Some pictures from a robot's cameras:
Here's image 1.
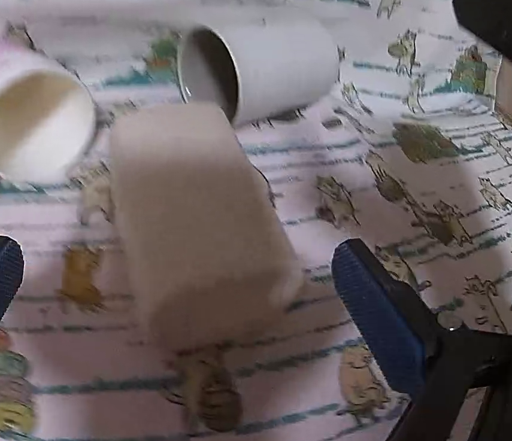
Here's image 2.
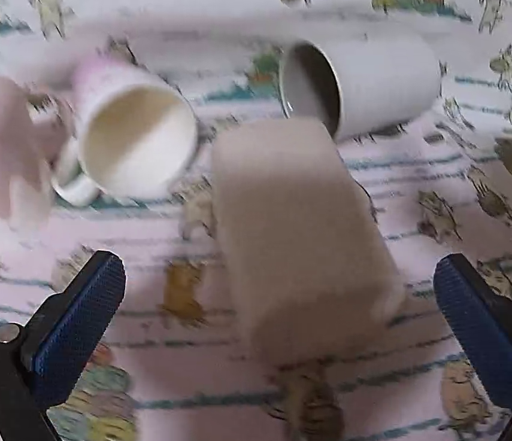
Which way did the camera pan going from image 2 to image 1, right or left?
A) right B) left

A

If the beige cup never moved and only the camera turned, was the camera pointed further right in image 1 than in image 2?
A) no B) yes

B

